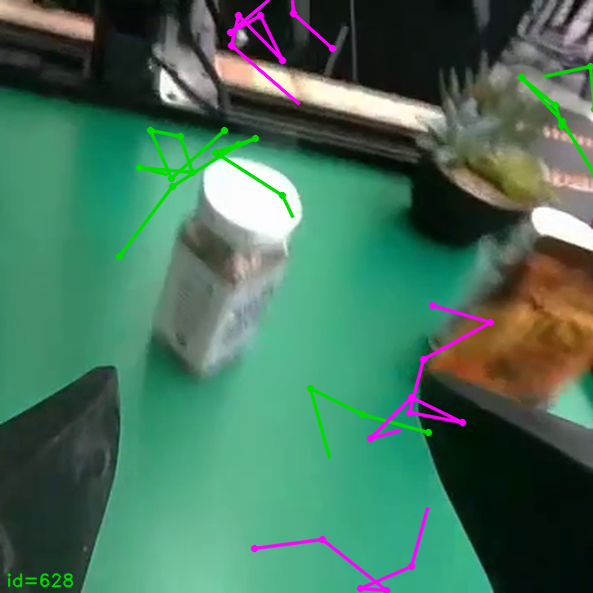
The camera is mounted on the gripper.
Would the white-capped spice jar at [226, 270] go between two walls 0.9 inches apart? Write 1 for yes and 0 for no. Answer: 0
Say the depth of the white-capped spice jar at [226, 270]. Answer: Looks like 9.5 inches.
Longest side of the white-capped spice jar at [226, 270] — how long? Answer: Around 4.5 inches long.
